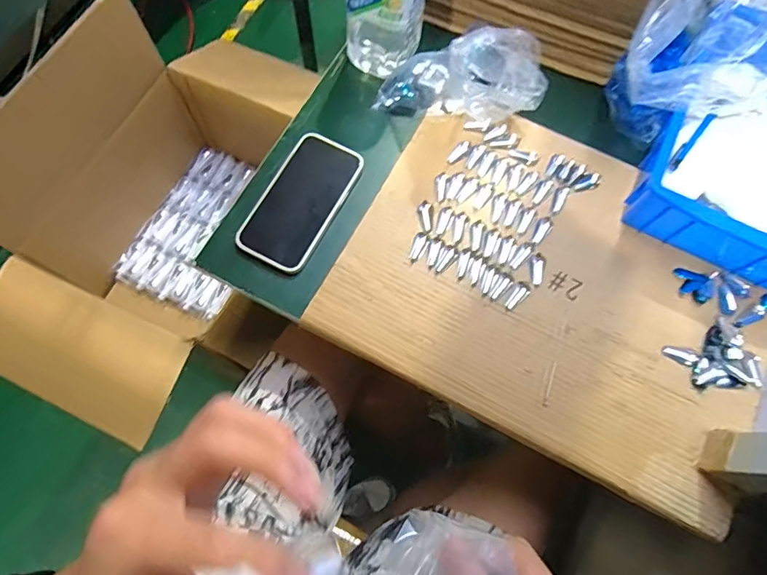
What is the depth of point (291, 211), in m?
0.540
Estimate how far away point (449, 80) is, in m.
0.516
